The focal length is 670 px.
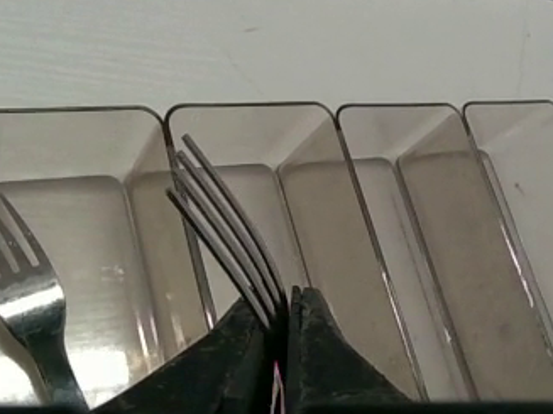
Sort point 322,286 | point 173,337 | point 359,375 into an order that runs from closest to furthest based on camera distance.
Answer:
point 359,375 < point 173,337 < point 322,286

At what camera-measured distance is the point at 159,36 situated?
0.345 metres

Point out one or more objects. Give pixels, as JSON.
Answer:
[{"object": "silver fork", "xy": [222, 213]}]

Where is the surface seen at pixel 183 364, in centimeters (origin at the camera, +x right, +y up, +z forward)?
(-1.3, -2.3, 9.6)

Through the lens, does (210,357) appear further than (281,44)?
No

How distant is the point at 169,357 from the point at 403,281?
135 mm

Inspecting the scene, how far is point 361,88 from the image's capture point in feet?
1.287

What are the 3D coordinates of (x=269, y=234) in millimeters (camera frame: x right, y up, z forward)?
(-3, -13, 326)

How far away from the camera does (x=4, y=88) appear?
298 mm

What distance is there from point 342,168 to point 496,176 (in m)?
0.168

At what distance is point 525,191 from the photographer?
399mm

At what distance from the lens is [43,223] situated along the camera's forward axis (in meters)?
0.280

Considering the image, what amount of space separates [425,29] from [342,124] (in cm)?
16.5

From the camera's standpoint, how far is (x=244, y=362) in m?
0.099

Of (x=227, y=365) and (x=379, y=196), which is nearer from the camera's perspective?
(x=227, y=365)

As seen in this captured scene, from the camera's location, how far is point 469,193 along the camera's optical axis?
0.338 metres

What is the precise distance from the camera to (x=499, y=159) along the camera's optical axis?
41.3cm

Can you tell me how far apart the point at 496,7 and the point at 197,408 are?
0.471 meters
